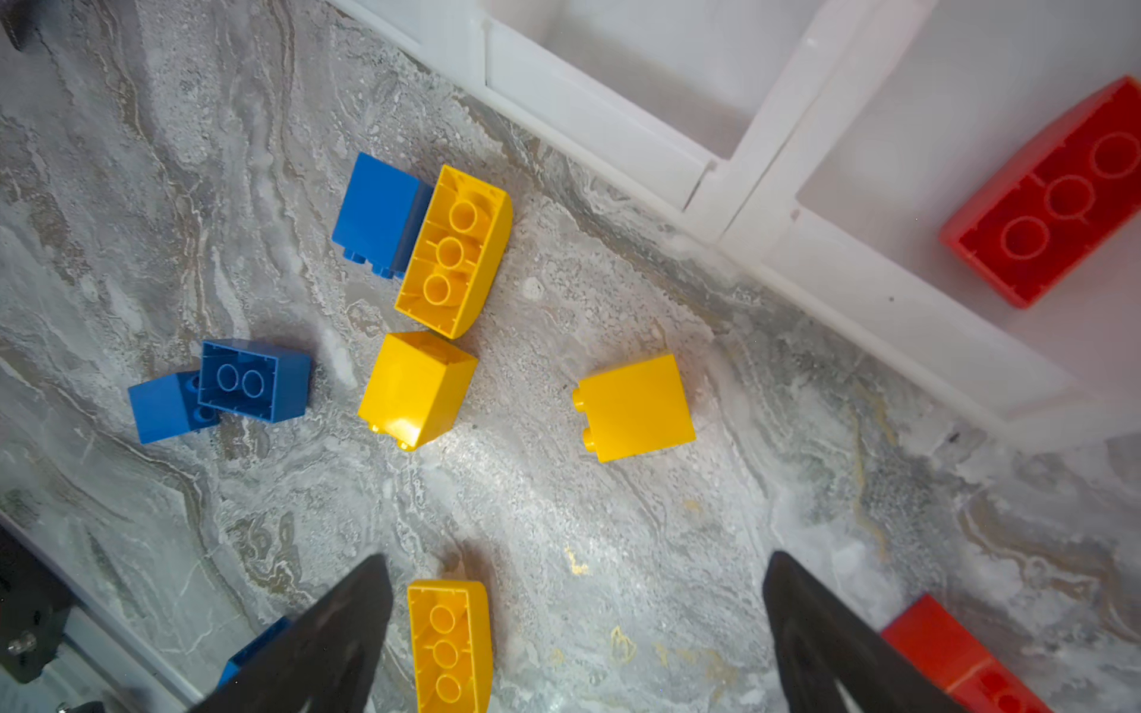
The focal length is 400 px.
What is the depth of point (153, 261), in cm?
24.0
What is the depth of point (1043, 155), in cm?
12.8
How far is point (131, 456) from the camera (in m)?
0.25
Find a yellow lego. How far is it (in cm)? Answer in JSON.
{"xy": [635, 407], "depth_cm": 15.5}
